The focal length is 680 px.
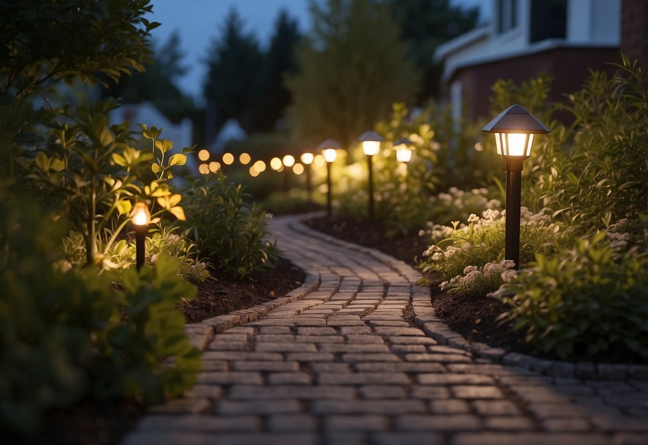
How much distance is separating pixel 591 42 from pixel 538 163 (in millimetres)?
6295

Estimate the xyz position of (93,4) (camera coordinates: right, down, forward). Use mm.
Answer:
(-2303, -2177, 6770)

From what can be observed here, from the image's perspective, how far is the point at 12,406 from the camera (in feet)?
9.56

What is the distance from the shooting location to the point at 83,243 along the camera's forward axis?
5812 millimetres

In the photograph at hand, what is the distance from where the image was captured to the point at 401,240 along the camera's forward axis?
995 cm

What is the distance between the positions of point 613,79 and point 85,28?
220 inches

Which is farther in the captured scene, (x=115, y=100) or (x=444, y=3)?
(x=444, y=3)

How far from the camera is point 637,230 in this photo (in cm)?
626

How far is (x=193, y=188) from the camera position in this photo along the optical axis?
7277 mm

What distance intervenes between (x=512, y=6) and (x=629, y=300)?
698 inches

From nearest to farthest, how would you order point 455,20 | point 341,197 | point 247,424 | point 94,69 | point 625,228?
point 247,424 < point 625,228 < point 94,69 < point 341,197 < point 455,20

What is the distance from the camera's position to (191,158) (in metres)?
41.4

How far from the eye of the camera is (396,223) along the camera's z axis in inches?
408

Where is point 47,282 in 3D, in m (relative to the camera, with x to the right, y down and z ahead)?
(-1.46, 0.32, 3.57)

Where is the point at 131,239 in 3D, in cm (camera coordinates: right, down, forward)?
(-208, 18, 733)

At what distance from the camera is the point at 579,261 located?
15.1 feet

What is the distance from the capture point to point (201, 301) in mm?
5820

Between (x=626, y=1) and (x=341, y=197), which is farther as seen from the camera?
(x=341, y=197)

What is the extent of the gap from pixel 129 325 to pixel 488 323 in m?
2.78

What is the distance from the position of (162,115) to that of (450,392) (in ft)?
171

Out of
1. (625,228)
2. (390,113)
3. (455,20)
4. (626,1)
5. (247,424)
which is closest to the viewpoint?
(247,424)

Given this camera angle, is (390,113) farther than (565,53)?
Yes

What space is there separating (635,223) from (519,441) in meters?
3.62
